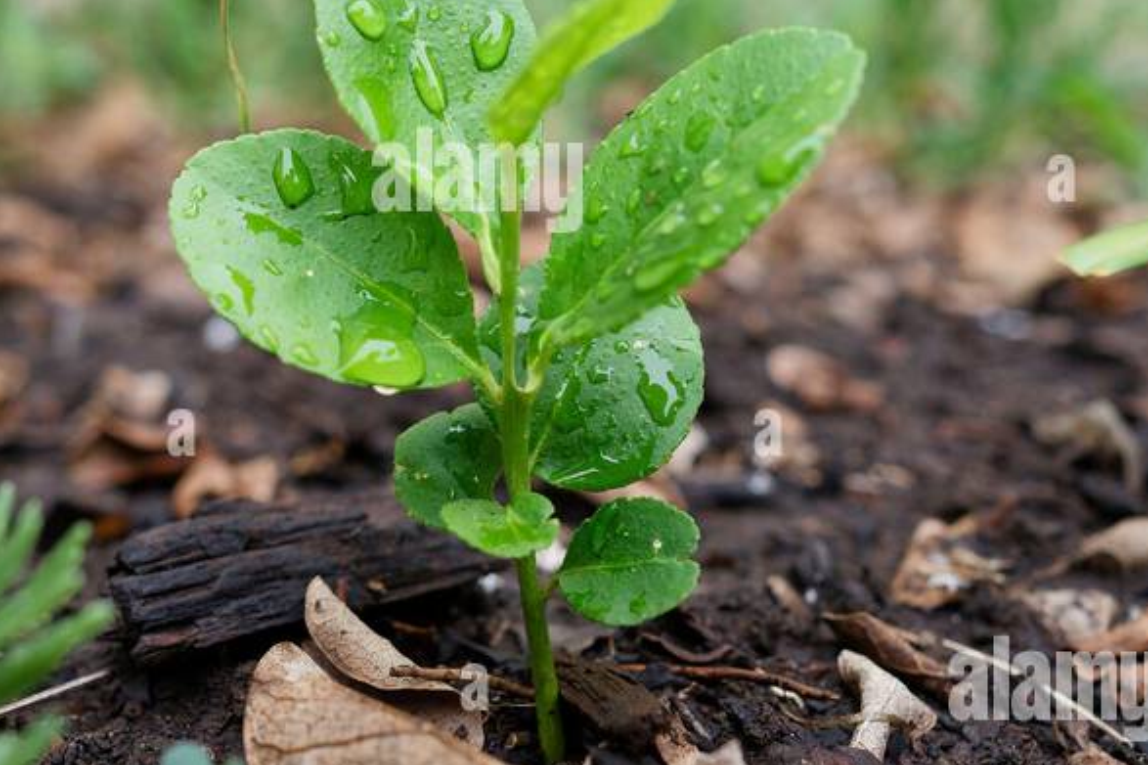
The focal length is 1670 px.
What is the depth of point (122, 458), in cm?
29.6
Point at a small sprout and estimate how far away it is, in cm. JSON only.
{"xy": [544, 323], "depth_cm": 18.3}
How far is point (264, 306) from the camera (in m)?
0.17
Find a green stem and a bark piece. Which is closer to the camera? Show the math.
Green stem: pixel (521, 490), depth ≈ 17.8 cm
Bark piece: pixel (270, 570), depth ≈ 21.9 cm
Depths: 17.8 < 21.9
Closer: green stem
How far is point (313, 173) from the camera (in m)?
0.18
